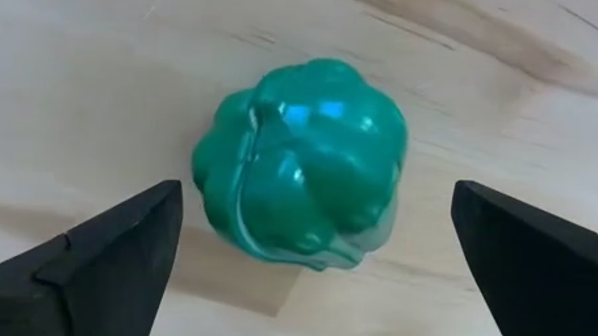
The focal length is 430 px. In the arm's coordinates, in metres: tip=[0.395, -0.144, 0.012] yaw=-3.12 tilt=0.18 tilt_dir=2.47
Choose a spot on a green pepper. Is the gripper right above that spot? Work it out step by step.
Green pepper: at (301, 163)
Going straight down, the gripper lands at: (327, 202)
Gap right in the image ≈ -0.009 m
Gap up in the image ≈ 0.020 m
Image right, in the arm's axes = (cos(yaw), sin(yaw)) = (cos(-3.12), sin(-3.12)) = (-1.000, -0.022)
Image up, in the arm's axes = (-sin(yaw), cos(yaw)) = (0.022, -1.000)
Move = gap right × image right + gap up × image up = -0.009 × (-1.000, -0.022) + 0.020 × (0.022, -1.000) = (0.009, -0.020) m
Target = tip + move = (0.395, -0.144) + (0.009, -0.020) = (0.404, -0.164) m
Length of the move = √(0.009² + (-0.020)²) = 0.022 m
Lined up (within 0.02 m)? 0.022 ≥ 0.02, so no
